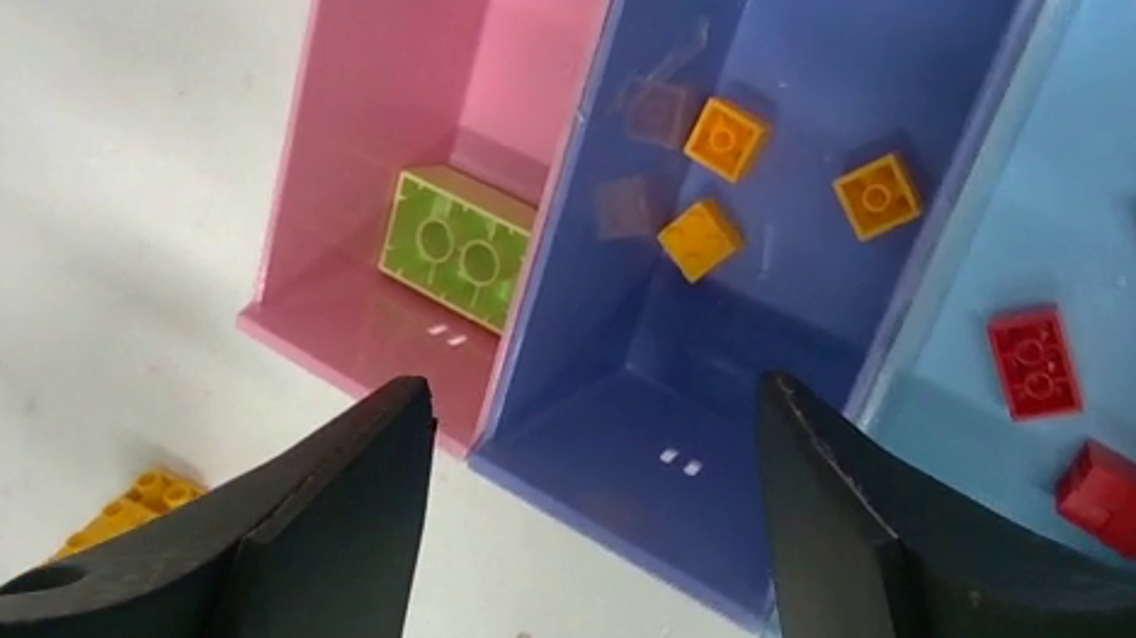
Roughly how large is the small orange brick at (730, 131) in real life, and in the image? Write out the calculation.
True size ≈ 1.8 cm
Opposite edges: (712, 169), (742, 108)
Apparent size = sqrt((742 - 712)^2 + (169 - 108)^2) = 68 px
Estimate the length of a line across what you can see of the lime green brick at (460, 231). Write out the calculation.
True size ≈ 3.6 cm
Opposite edges: (429, 297), (482, 185)
Apparent size = sqrt((482 - 429)^2 + (297 - 185)^2) = 124 px
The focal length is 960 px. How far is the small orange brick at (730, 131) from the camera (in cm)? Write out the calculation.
Depth = focal length * true size / apparent size = 960 * 1.8 / 68 = 25.4 cm
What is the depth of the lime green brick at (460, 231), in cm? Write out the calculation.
Depth = focal length * true size / apparent size = 960 * 3.6 / 124 = 27.9 cm
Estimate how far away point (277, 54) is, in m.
0.317
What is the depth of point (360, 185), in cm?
25.9
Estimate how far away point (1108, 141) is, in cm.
21.4
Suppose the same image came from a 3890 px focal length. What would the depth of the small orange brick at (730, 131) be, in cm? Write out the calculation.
Depth = focal length * true size / apparent size = 3890 * 1.8 / 68 = 103.0 cm
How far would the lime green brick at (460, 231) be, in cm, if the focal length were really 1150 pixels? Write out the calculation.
Depth = focal length * true size / apparent size = 1150 * 3.6 / 124 = 33.4 cm
